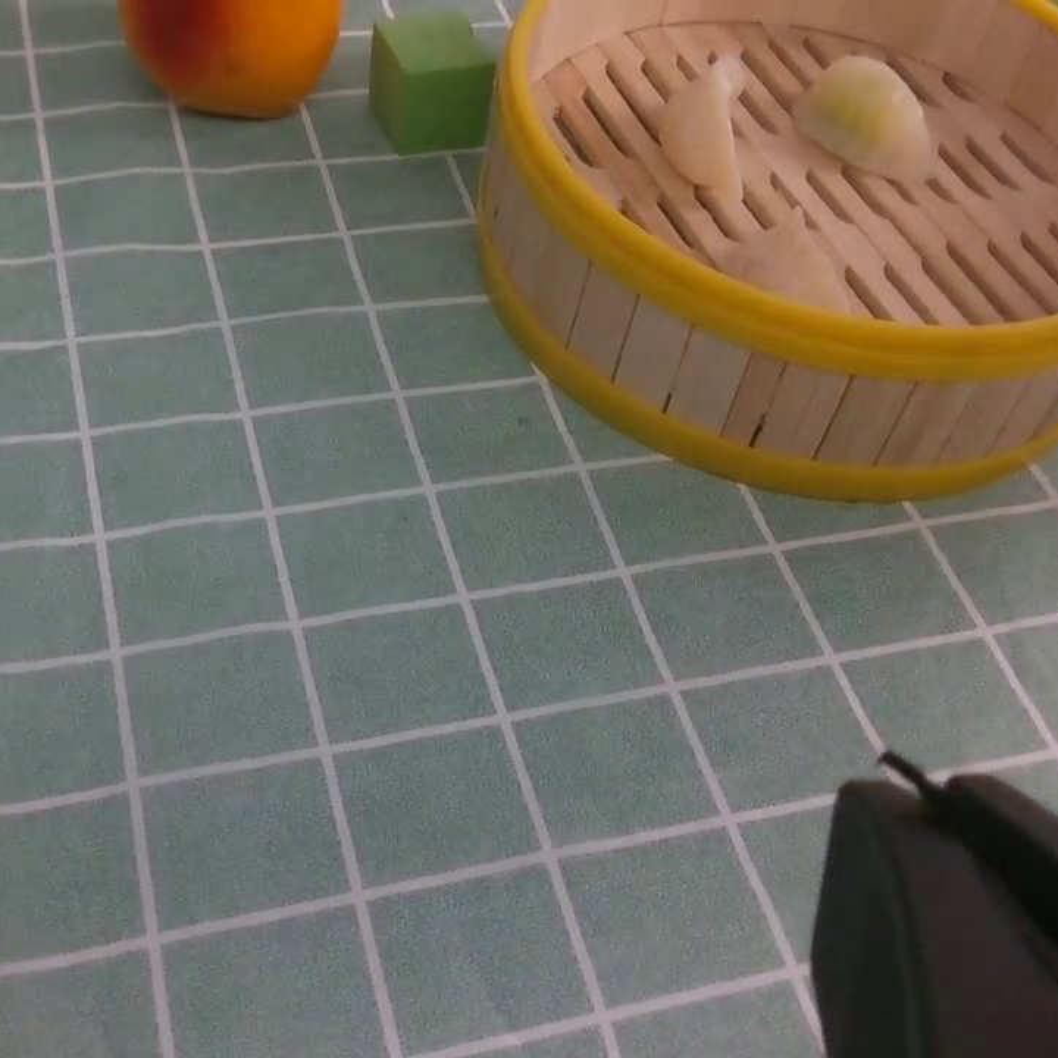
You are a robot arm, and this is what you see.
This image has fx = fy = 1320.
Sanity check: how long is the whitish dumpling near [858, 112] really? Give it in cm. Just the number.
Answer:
4.8
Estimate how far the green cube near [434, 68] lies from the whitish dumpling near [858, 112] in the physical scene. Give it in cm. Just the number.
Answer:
14.7
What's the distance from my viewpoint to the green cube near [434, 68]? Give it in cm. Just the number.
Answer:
47.1
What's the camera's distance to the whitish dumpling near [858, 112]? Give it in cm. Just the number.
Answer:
45.6
